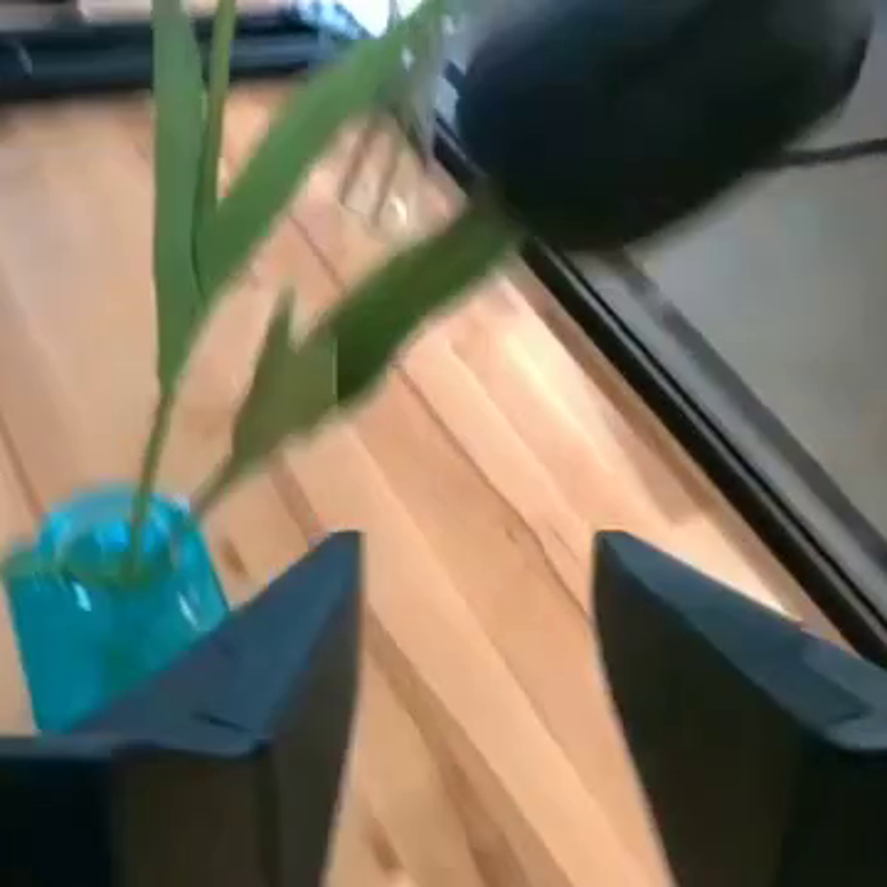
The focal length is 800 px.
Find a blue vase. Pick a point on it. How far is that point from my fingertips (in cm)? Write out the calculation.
Where the fingertips would meet: pixel (499, 571), depth: about 10.9 cm
Blue vase: pixel (107, 617), depth: about 24.8 cm
Forward = object depth - fingertip depth = 24.8 - 10.9 = 13.9 cm
Right of the fingertips: about -10.9 cm
Down from the fingertips: about 3.8 cm
Distance = sqrt(forward^2 + right^2 + down^2) = sqrt(13.9^2 + (-10.9)^2 + 3.8^2) = 18.1 cm
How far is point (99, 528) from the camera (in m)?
0.242
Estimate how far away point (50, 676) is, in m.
0.261
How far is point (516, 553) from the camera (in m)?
0.420
